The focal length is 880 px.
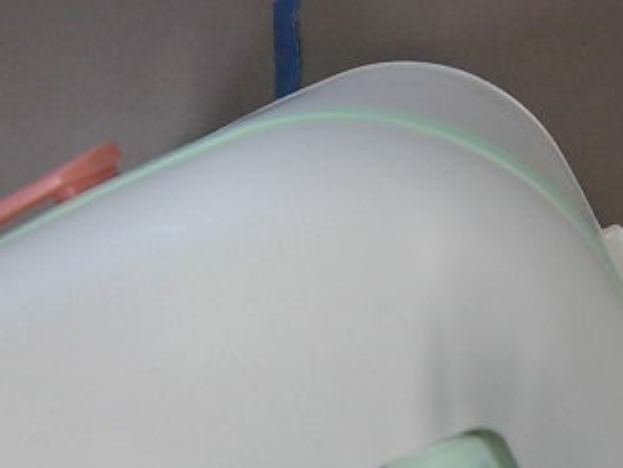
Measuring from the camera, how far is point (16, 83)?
13.65 inches

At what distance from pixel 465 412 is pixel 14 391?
0.078 metres

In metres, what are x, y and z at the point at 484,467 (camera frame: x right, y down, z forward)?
(0.029, 0.039, 0.146)

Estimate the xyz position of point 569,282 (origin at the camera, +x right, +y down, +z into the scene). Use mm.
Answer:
(45, 8, 150)

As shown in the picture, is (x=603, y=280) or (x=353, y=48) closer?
(x=603, y=280)

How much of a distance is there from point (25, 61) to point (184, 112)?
0.062 metres

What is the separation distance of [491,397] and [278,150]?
57mm

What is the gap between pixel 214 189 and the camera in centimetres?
15.7

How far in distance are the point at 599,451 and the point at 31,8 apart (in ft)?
0.884

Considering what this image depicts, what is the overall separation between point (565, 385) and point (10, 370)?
0.096 meters

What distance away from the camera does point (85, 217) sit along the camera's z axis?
0.170m

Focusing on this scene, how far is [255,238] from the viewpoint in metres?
0.150

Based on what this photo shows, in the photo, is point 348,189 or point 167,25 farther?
point 167,25

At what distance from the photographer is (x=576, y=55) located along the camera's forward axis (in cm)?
29.5

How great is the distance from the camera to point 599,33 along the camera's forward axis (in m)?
0.291

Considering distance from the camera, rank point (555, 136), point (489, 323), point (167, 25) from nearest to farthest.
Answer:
point (489, 323), point (555, 136), point (167, 25)

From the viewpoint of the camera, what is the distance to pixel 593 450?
0.482ft

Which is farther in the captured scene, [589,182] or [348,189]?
[589,182]

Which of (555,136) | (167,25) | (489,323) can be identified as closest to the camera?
(489,323)

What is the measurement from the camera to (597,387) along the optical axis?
14.8cm

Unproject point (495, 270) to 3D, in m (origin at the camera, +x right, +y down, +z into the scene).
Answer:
(0.031, 0.006, 0.145)

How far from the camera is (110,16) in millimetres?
330

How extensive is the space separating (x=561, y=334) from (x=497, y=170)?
3.1 centimetres
